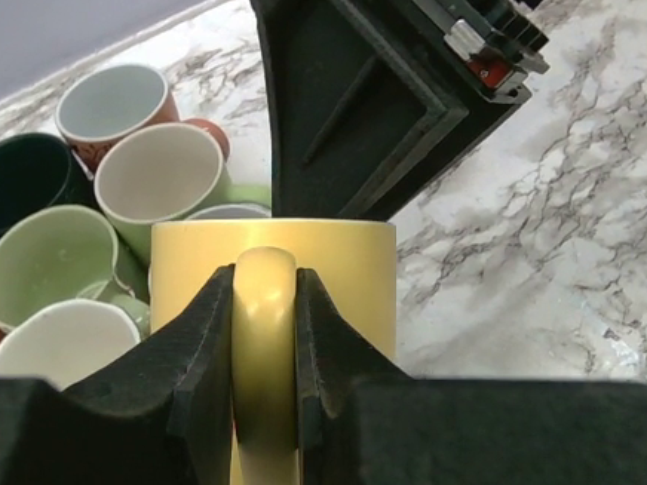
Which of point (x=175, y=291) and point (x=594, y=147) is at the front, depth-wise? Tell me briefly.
Of the two, point (x=175, y=291) and point (x=594, y=147), the one nearest the camera is point (x=175, y=291).
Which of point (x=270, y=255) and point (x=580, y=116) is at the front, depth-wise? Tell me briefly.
Of the two, point (x=270, y=255) and point (x=580, y=116), the one nearest the camera is point (x=270, y=255).
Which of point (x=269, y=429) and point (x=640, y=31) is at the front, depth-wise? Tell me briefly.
Of the two, point (x=269, y=429) and point (x=640, y=31), the one nearest the camera is point (x=269, y=429).
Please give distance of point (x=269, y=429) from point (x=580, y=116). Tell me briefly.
The straight-line distance between point (x=269, y=429) and point (x=580, y=116) is 17.1 inches.
